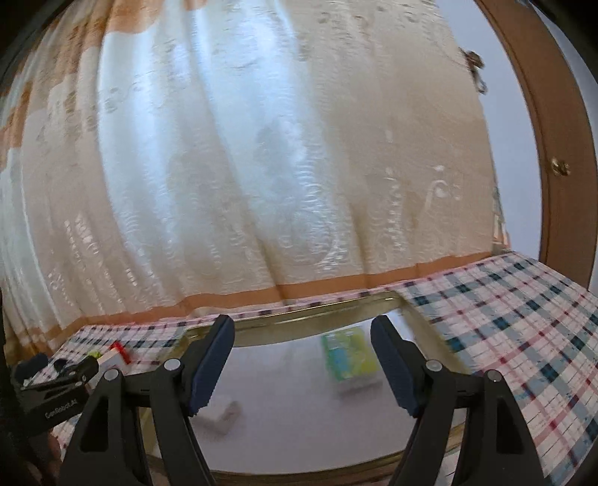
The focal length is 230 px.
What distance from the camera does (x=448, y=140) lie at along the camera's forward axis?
0.938 feet

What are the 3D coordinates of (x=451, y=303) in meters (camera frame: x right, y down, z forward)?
(0.225, 0.069, 0.287)

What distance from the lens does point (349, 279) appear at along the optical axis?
0.39 m

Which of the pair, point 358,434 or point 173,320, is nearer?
point 358,434

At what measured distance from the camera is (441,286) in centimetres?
33.6

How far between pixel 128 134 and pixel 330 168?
38.8 cm

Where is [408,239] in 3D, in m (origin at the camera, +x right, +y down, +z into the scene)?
(0.181, -0.031, 0.359)

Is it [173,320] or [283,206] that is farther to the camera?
[173,320]

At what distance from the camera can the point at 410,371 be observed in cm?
6.7

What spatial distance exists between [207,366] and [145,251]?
38.5cm

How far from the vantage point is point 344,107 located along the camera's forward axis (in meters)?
0.29

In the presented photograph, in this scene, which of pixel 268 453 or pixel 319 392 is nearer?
pixel 268 453

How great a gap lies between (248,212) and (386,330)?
30.5 centimetres

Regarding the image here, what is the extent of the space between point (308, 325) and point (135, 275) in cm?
36.1

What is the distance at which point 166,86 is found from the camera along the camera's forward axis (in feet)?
0.85

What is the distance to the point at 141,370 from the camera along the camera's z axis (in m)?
0.26

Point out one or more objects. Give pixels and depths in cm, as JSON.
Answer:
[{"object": "white plug", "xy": [221, 410], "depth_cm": 19.1}, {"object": "green-yellow packet", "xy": [345, 354], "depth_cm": 21.3}]

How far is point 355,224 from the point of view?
36.1cm
